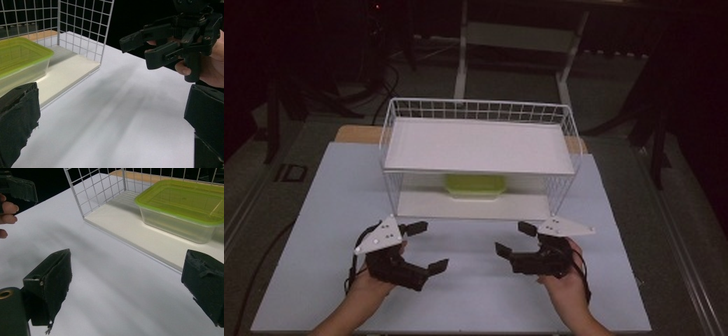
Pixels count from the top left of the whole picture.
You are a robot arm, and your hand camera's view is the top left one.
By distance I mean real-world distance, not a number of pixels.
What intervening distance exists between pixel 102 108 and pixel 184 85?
28.2cm

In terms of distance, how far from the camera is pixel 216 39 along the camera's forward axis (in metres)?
0.213

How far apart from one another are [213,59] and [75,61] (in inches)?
11.52

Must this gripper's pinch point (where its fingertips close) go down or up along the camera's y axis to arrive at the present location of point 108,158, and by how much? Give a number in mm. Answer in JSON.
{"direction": "down", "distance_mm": 99}

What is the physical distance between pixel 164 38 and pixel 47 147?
24.6 cm

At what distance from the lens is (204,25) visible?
0.212 m

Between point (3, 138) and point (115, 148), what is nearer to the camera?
point (3, 138)

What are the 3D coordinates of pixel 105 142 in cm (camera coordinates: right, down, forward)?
(-1.1, 9.1, 23.7)

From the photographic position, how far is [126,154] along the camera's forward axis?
0.753ft

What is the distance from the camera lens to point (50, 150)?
0.665 feet

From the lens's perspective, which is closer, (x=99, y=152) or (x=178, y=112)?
(x=99, y=152)

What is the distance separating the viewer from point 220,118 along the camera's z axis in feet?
0.240

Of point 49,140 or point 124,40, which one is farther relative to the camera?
point 124,40

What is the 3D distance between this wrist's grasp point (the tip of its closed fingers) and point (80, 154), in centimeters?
14.0

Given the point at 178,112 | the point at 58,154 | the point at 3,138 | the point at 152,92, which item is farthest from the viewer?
the point at 152,92

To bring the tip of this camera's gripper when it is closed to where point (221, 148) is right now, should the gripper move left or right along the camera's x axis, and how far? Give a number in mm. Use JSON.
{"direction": "right", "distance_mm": 50}

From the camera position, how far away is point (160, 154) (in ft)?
0.800

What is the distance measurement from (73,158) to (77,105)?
104 millimetres

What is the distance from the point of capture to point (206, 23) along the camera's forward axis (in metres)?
0.212

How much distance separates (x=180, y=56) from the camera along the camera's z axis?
7.55 inches

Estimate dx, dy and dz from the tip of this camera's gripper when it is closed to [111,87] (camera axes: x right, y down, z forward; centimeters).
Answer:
(-0.1, 0.0, 25.0)

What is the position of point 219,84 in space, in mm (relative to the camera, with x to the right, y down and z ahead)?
(175, 1, 265)

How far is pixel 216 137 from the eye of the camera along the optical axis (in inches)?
2.94

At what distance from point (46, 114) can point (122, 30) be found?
22.24 inches

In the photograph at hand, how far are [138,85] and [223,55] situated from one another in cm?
20.1

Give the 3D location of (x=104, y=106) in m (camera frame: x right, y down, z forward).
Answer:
(-0.015, 0.045, 0.303)

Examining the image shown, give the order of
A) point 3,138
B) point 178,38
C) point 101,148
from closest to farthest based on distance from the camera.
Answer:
point 3,138 < point 101,148 < point 178,38
